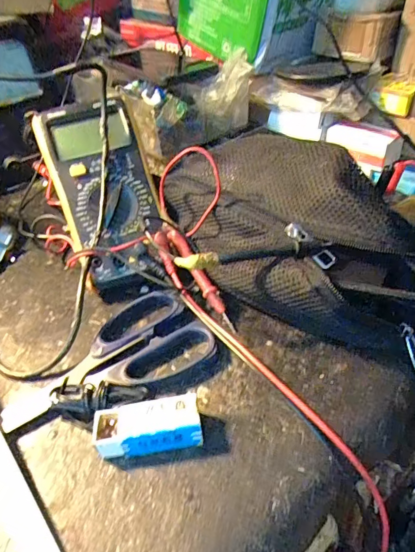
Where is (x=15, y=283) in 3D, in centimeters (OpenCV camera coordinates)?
(-17.9, 0.7, 37.2)

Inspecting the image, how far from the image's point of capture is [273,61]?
48.8cm

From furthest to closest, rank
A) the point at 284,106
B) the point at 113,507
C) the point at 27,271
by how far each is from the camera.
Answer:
the point at 284,106
the point at 27,271
the point at 113,507

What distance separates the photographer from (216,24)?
455 millimetres

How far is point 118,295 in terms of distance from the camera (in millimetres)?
344

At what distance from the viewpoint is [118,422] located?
0.230 meters

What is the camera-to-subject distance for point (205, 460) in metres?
0.229

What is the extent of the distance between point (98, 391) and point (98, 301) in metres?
0.107

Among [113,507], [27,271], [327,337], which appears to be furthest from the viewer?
[27,271]

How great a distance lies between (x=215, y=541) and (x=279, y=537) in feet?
0.110

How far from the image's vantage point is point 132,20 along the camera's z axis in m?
0.658

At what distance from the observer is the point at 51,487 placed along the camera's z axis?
0.737ft

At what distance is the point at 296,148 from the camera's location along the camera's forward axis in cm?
32.0

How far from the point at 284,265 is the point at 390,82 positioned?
11.80 inches

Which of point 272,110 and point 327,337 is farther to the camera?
point 272,110

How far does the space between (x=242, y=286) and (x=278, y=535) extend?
0.151 meters

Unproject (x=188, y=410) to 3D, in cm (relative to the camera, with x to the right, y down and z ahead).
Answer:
(-1.1, 7.8, 23.2)

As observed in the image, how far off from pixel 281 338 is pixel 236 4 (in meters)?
0.359

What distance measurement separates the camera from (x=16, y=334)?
318mm

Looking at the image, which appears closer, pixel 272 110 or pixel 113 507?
pixel 113 507

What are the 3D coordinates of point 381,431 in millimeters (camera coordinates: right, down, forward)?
(108, 96, 247)

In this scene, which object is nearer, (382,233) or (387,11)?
(382,233)
